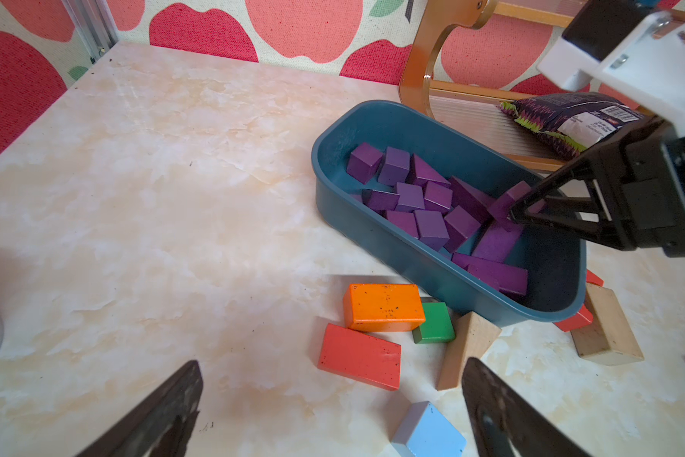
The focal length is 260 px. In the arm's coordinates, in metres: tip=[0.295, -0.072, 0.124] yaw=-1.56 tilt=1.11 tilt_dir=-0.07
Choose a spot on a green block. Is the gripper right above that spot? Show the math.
Green block: pixel (435, 322)
Going straight down, the gripper lands at: (305, 398)
Gap right in the picture ≈ 0.105 m
Gap up in the picture ≈ 0.051 m
Picture right, in the arm's axes = (cos(yaw), sin(yaw)) = (cos(-1.56), sin(-1.56)) = (0.011, -1.000)
Picture up, in the arm's axes = (-sin(yaw), cos(yaw)) = (1.000, 0.011)
Move = gap right × picture right + gap up × picture up = 0.105 × (0.011, -1.000) + 0.051 × (1.000, 0.011) = (0.052, -0.104) m
New position = tip + move = (0.295, -0.072) + (0.052, -0.104) = (0.347, -0.176) m
Distance to move = √(0.052² + (-0.104)²) = 0.116 m
Lined up (within 0.02 m)? 0.116 ≥ 0.02, so no
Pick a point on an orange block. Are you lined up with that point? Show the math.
Orange block: pixel (384, 306)
Going straight down, the gripper lands at: (305, 398)
Gap right in the picture ≈ 0.057 m
Gap up in the picture ≈ 0.056 m
Picture right, in the arm's axes = (cos(yaw), sin(yaw)) = (cos(-1.56), sin(-1.56)) = (0.011, -1.000)
Picture up, in the arm's axes = (-sin(yaw), cos(yaw)) = (1.000, 0.011)
Move = gap right × picture right + gap up × picture up = 0.057 × (0.011, -1.000) + 0.056 × (1.000, 0.011) = (0.057, -0.056) m
New position = tip + move = (0.295, -0.072) + (0.057, -0.056) = (0.352, -0.128) m
Distance to move = √(0.057² + (-0.056)²) = 0.080 m
Lined up (within 0.02 m)? 0.080 ≥ 0.02, so no
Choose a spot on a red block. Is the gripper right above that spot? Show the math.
Red block: pixel (359, 356)
Going straight down, the gripper lands at: (305, 398)
Gap right in the picture ≈ 0.037 m
Gap up in the picture ≈ 0.025 m
Picture right, in the arm's axes = (cos(yaw), sin(yaw)) = (cos(-1.56), sin(-1.56)) = (0.011, -1.000)
Picture up, in the arm's axes = (-sin(yaw), cos(yaw)) = (1.000, 0.011)
Move = gap right × picture right + gap up × picture up = 0.037 × (0.011, -1.000) + 0.025 × (1.000, 0.011) = (0.025, -0.037) m
New position = tip + move = (0.295, -0.072) + (0.025, -0.037) = (0.320, -0.109) m
Distance to move = √(0.025² + (-0.037)²) = 0.045 m
Lined up (within 0.02 m)? 0.045 ≥ 0.02, so no
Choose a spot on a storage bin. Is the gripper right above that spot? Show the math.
Storage bin: pixel (384, 246)
Going straight down, the gripper lands at: (305, 398)
Gap right in the picture ≈ 0.061 m
Gap up in the picture ≈ 0.104 m
Picture right, in the arm's axes = (cos(yaw), sin(yaw)) = (cos(-1.56), sin(-1.56)) = (0.011, -1.000)
Picture up, in the arm's axes = (-sin(yaw), cos(yaw)) = (1.000, 0.011)
Move = gap right × picture right + gap up × picture up = 0.061 × (0.011, -1.000) + 0.104 × (1.000, 0.011) = (0.105, -0.060) m
New position = tip + move = (0.295, -0.072) + (0.105, -0.060) = (0.400, -0.132) m
Distance to move = √(0.105² + (-0.060)²) = 0.121 m
Lined up (within 0.02 m)? 0.121 ≥ 0.02, so no
